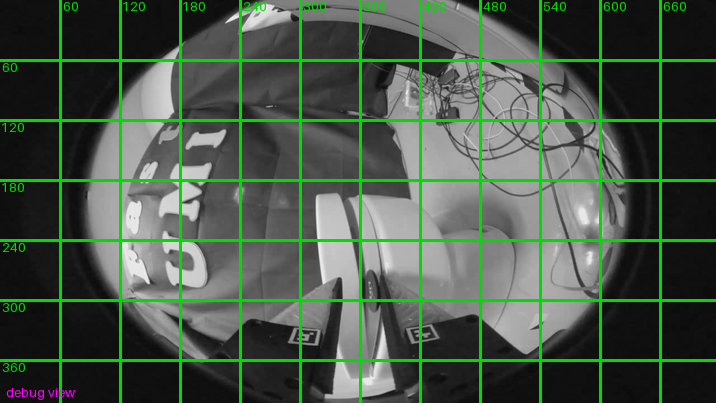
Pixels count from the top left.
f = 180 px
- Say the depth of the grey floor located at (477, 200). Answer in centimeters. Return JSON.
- {"answer_cm": 44.1}
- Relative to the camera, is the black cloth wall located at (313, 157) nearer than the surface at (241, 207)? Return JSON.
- {"answer": false}
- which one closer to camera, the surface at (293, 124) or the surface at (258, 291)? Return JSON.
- {"answer": "surface at (258, 291)"}
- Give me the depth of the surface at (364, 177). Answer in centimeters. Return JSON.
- {"answer_cm": 89.3}
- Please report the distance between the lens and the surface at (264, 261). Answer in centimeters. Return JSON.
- {"answer_cm": 62.1}
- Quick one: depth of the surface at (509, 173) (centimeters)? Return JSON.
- {"answer_cm": 32.4}
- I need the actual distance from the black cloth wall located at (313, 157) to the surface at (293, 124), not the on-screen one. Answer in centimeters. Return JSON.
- {"answer_cm": 28.4}
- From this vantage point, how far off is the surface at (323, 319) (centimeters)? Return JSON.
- {"answer_cm": 8.1}
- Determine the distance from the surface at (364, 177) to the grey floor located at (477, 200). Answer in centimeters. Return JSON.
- {"answer_cm": 56.9}
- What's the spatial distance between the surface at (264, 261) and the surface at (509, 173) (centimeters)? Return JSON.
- {"answer_cm": 86.2}
